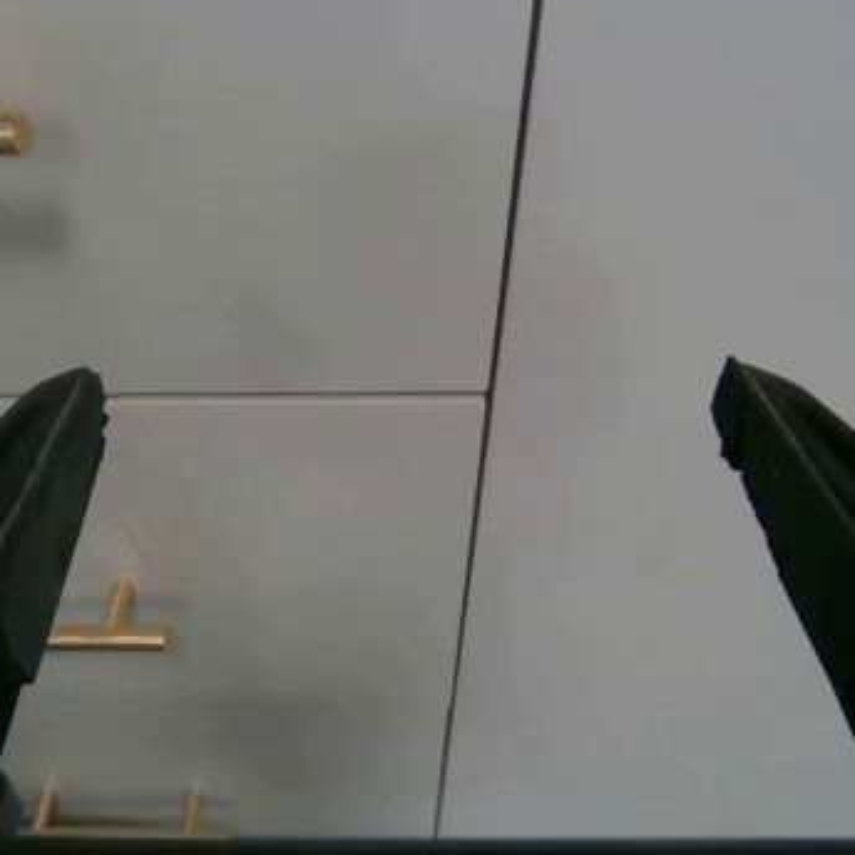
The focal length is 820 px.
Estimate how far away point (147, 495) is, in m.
0.319
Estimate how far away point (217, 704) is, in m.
0.430
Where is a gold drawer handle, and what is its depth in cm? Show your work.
Location: (113, 635)
Endpoints: (109, 587), (109, 649)
Size in the image = 649 − 587 = 62 px
Physical size ≈ 2.7 cm
Distance = focal length × physical size / size in the image = 820 × 2.7 / 62 = 35.7 cm
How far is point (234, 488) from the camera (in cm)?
31.4
